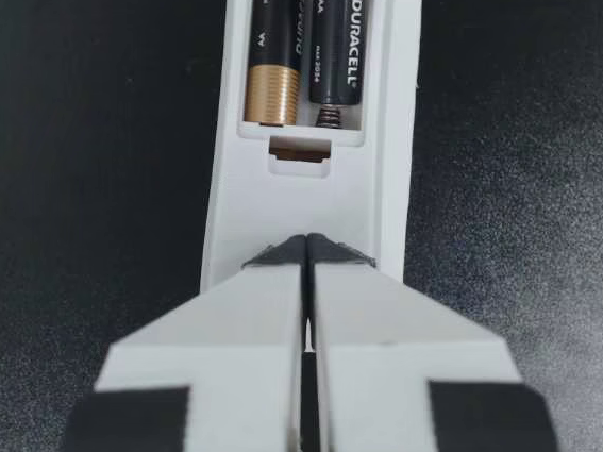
<question>which is deeper point <170, 378> or point <2, 50></question>
<answer>point <2, 50></answer>
<question>Quick one: depth of point <470, 27> in millimetres? Digits only.</question>
<answer>192</answer>
<question>Based on this photo, what's the distance between point <35, 161> and point <2, 50> in millimetres? Digits only.</question>
<answer>33</answer>
<question>How far from the camera would you say point <35, 161> is in millimetres? Digits only.</question>
<answer>189</answer>
